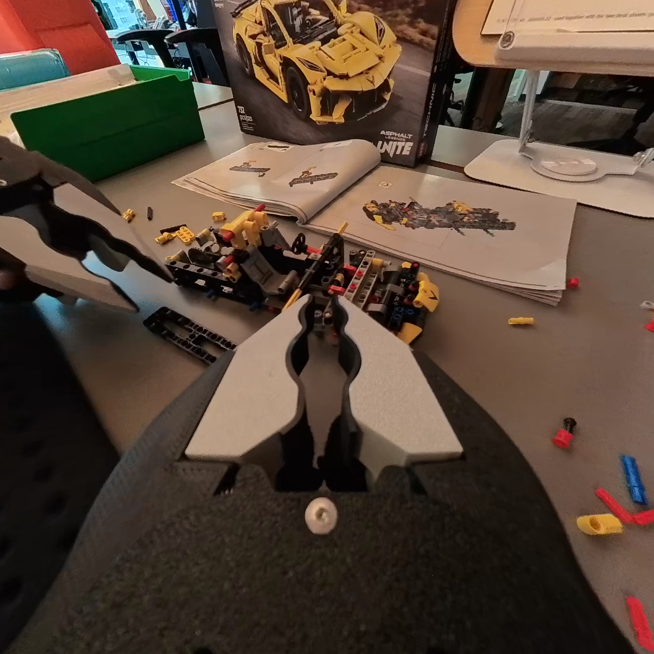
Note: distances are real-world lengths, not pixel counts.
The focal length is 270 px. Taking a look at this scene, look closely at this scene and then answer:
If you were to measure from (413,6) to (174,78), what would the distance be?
391 mm

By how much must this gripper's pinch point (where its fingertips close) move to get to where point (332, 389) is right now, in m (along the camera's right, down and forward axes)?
(0.005, 0.059, 0.041)

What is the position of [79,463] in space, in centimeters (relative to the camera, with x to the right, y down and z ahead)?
(-14.1, 7.8, 15.6)

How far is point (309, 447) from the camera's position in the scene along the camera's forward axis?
6.67 inches

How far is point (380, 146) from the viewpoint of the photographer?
419mm

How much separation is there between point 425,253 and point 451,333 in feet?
0.335

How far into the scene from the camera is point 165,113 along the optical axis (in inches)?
18.80

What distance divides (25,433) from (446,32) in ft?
1.754

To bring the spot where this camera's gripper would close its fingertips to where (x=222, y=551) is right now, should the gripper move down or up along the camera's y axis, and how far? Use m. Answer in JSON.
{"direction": "down", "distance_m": 0.052}

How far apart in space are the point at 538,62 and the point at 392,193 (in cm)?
17.6

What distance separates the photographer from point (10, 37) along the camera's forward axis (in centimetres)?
87.7

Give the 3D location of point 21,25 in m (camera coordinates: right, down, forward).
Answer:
(-0.941, -0.928, 0.845)

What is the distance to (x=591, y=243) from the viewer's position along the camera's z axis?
276mm

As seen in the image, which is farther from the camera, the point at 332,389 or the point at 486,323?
the point at 486,323

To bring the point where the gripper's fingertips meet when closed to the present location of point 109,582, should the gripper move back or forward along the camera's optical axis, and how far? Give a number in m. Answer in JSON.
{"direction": "back", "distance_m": 0.110}

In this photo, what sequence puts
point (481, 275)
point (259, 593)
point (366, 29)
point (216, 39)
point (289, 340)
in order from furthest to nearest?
point (216, 39) > point (366, 29) > point (481, 275) > point (289, 340) > point (259, 593)

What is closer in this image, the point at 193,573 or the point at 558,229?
the point at 193,573

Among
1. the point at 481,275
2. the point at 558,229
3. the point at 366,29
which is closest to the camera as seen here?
the point at 481,275

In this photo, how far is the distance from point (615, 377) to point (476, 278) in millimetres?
118

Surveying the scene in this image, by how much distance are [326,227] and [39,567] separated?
32.3cm

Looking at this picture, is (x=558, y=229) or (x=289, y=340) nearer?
(x=289, y=340)

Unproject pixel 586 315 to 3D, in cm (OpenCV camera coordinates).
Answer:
(20.9, -0.9, 22.1)

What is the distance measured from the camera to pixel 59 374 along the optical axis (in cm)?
20.2

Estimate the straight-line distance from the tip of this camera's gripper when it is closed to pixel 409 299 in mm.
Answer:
82

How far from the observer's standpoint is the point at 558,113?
2362 millimetres

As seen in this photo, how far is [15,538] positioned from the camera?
13.2 centimetres

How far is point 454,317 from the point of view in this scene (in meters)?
0.227
